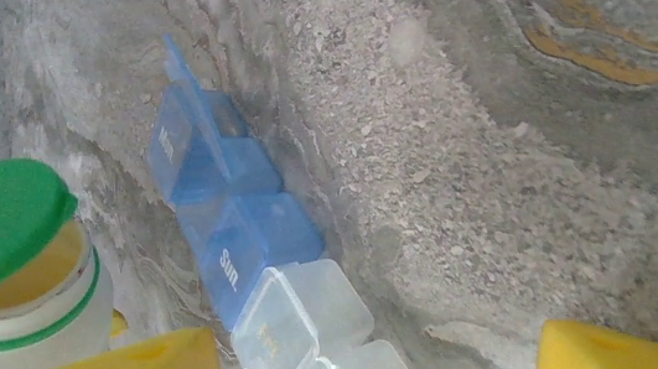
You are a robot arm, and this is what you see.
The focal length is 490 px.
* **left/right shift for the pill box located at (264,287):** 3.1 cm to the left.
